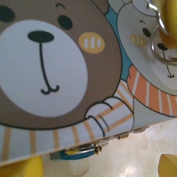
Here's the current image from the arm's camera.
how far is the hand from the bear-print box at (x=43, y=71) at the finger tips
7.0 cm

